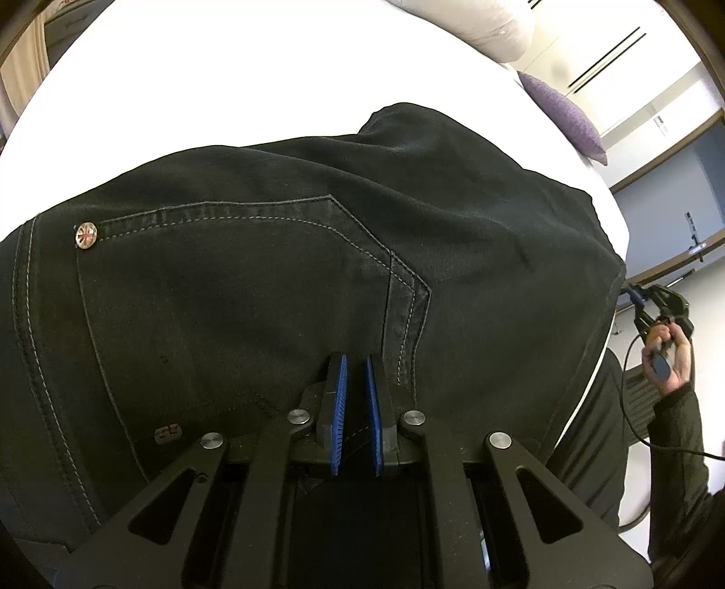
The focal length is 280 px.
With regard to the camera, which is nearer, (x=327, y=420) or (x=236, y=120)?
(x=327, y=420)

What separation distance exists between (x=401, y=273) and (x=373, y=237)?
0.087 feet

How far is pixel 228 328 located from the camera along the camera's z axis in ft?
0.41

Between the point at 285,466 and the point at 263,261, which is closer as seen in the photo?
the point at 285,466

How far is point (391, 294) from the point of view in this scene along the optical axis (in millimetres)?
155

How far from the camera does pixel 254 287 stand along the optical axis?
13.3cm

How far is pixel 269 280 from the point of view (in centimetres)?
13.6

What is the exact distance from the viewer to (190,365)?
0.11m

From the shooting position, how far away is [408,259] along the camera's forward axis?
162 millimetres

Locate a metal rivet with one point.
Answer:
(86, 235)

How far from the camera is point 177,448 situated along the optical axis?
9.5 cm

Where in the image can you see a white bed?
[204,77]

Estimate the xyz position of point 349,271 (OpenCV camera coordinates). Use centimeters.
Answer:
(-0.7, -1.3, 15.2)

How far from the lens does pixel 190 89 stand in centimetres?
17.6

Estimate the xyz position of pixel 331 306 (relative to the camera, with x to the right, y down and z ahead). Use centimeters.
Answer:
(-1.5, 0.6, 14.5)

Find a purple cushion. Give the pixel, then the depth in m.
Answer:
[561, 113], 0.717 m

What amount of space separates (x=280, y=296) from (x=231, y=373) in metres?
0.04

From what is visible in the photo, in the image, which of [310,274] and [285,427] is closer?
[285,427]

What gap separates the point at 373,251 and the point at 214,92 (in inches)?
8.78

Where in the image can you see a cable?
(624,401)

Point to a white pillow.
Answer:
(476, 27)
